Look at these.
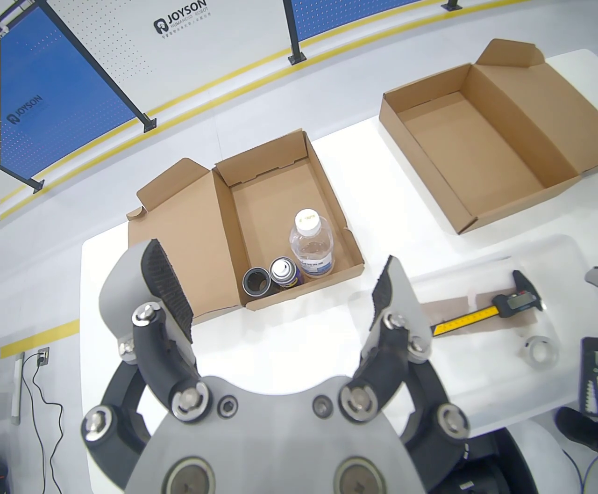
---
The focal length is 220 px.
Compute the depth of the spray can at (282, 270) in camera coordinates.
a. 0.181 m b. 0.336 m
b
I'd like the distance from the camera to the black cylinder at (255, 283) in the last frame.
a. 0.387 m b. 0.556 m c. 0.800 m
a
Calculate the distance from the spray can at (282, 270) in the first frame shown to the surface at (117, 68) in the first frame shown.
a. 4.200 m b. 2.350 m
b
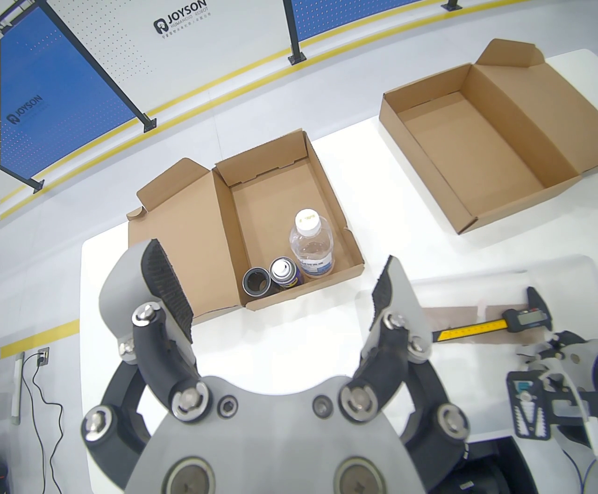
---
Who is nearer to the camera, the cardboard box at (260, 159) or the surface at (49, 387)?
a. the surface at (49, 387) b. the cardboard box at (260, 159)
b
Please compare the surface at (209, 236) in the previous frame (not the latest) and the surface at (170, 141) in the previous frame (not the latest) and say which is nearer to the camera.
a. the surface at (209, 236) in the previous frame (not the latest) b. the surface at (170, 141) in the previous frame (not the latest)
a
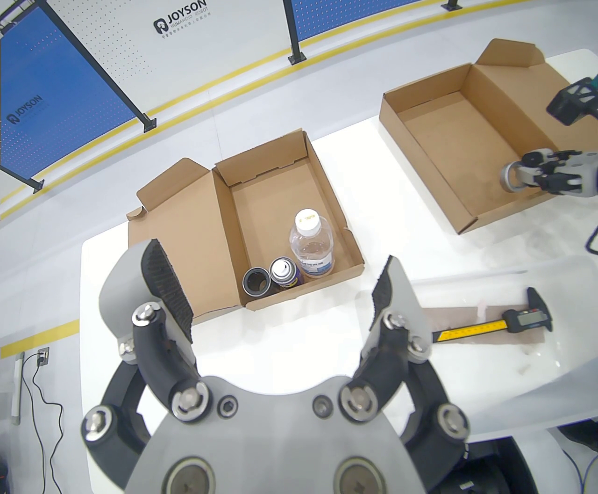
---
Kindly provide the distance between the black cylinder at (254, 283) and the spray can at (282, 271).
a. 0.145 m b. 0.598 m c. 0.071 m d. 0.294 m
c
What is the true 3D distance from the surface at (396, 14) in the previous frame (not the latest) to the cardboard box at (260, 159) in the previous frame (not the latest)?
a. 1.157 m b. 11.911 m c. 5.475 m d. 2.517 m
d
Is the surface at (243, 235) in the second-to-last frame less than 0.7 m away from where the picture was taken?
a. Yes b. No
a
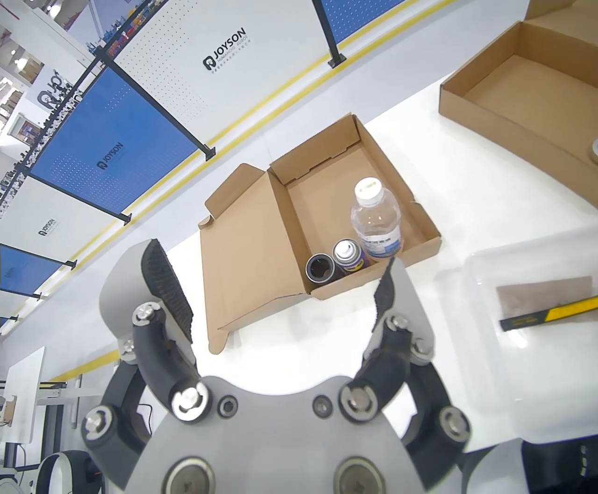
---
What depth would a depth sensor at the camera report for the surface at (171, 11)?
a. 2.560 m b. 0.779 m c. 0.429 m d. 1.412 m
d
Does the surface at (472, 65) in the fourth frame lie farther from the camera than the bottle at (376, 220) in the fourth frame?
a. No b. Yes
b
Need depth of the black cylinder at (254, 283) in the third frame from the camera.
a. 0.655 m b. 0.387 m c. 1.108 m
b
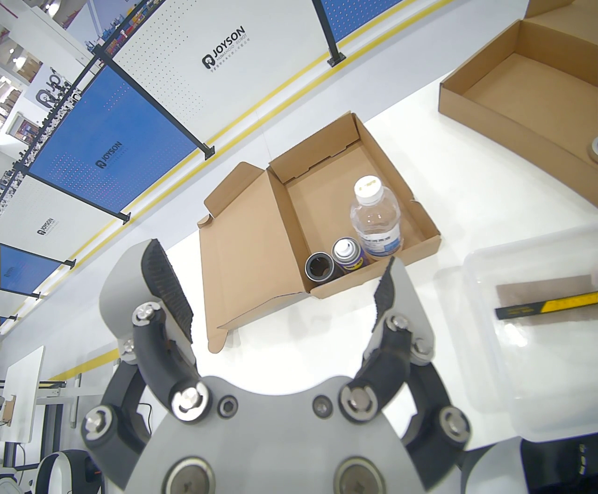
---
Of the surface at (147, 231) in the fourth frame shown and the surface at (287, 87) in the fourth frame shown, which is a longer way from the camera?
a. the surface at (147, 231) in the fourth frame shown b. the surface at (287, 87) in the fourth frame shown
a
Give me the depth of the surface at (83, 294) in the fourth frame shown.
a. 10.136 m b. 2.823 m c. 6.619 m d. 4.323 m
b
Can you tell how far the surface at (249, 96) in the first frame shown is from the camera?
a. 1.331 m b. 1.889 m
b
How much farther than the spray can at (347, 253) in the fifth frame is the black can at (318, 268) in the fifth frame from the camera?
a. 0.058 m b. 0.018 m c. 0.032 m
a
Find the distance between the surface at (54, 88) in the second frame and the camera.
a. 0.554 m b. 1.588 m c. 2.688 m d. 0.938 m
b
